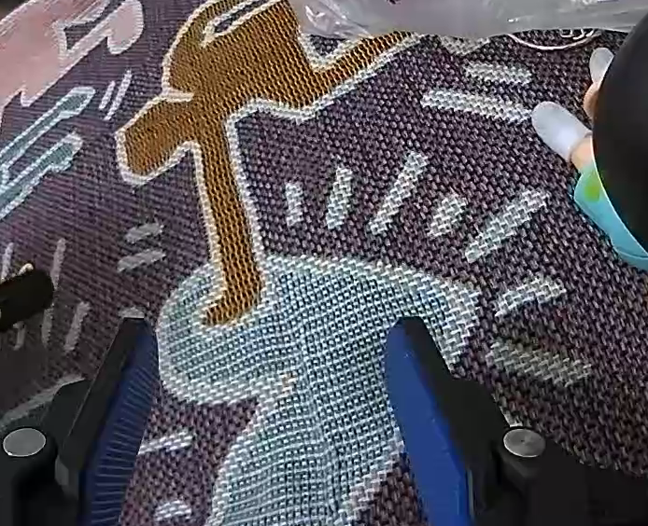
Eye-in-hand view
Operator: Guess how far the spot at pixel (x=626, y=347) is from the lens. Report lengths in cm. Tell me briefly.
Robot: Roughly 13.8cm.
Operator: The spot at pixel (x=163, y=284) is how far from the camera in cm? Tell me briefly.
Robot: 21.6cm or so.
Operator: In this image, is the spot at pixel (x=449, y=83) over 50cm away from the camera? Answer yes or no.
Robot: no
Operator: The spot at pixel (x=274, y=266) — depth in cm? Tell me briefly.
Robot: Close to 19.8cm.
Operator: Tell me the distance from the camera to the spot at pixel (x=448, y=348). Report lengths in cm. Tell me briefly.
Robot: 16.0cm from the camera.
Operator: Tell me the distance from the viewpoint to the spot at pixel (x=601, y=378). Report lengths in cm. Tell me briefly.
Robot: 13.7cm or so.
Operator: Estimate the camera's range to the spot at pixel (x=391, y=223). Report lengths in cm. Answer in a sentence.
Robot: It's roughly 18.5cm from the lens.
